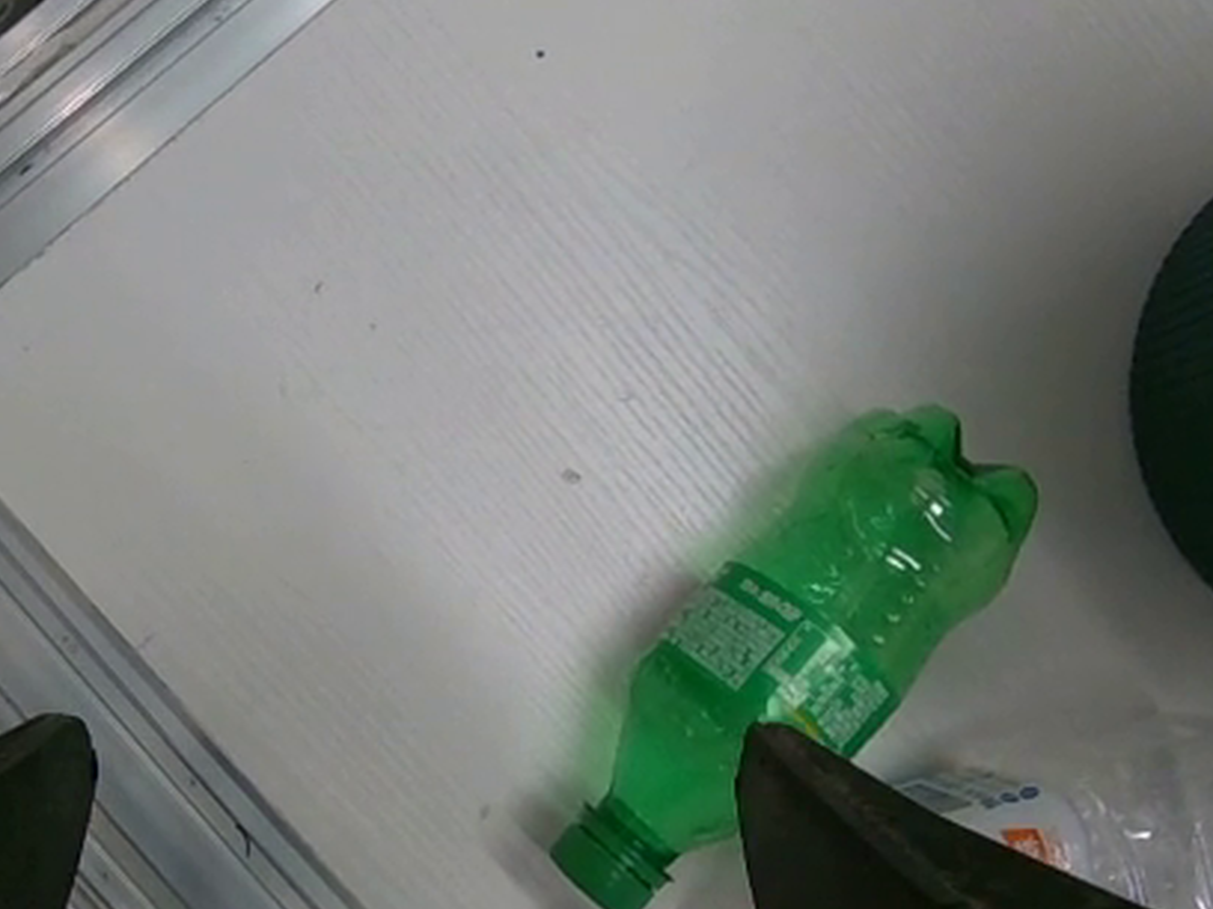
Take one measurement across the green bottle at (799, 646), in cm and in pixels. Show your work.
True size ≈ 15.3 cm
Opposite edges: (587, 894), (962, 457)
Size in pixels = sqrt((962 - 587)^2 + (894 - 457)^2) = 576 px
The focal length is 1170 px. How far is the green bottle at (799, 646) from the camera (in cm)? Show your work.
Depth = focal length * true size / size in pixels = 1170 * 15.3 / 576 = 31.1 cm
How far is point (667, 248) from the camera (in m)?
0.353
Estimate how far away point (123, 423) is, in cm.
34.8
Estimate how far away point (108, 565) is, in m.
0.349
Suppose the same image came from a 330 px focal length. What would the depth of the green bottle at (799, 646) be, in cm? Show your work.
Depth = focal length * true size / size in pixels = 330 * 15.3 / 576 = 8.8 cm
